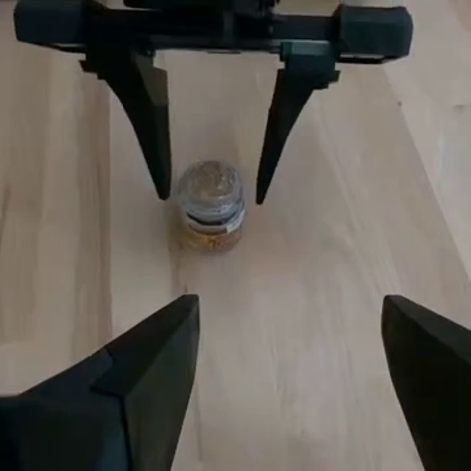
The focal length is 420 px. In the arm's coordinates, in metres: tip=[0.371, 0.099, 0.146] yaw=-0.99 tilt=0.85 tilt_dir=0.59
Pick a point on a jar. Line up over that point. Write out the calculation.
Jar: at (212, 203)
Going straight down, the gripper lands at: (271, 393)
Offset right in the image ≈ -0.033 m
Offset up in the image ≈ 0.092 m
Image right, in the arm's axes = (cos(yaw), sin(yaw)) = (cos(-0.99), sin(-0.99)) = (0.549, -0.836)
Image up, in the arm's axes = (-sin(yaw), cos(yaw)) = (0.836, 0.549)
Move = offset right × image right + offset up × image up = -0.033 × (0.549, -0.836) + 0.092 × (0.836, 0.549) = (0.059, 0.078) m
New position = tip + move = (0.371, 0.099) + (0.059, 0.078) = (0.430, 0.177) m
Distance to move = √(0.059² + 0.078²) = 0.098 m
Already lined up (within 0.02 m)? 0.098 ≥ 0.02, so no
